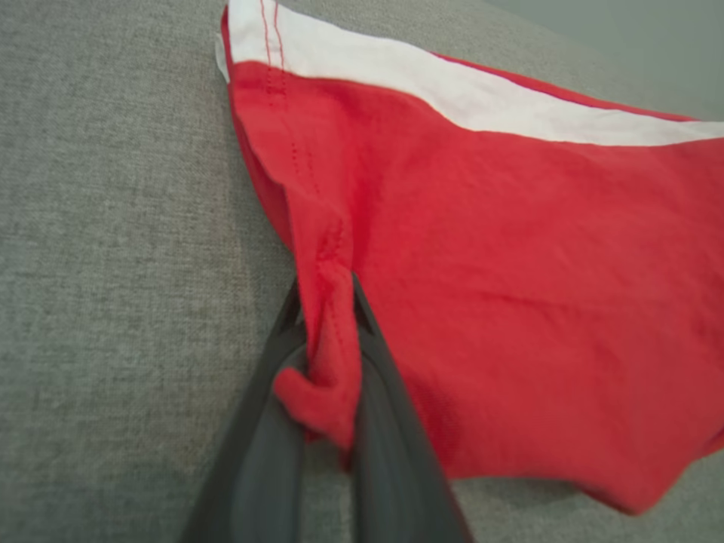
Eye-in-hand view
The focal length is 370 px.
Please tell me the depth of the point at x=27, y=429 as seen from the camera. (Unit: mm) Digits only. 66
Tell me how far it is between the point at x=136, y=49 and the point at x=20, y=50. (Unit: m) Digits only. 0.034
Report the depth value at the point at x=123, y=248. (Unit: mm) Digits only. 87
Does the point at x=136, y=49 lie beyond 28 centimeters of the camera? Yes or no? No.
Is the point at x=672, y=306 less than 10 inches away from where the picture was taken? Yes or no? Yes.
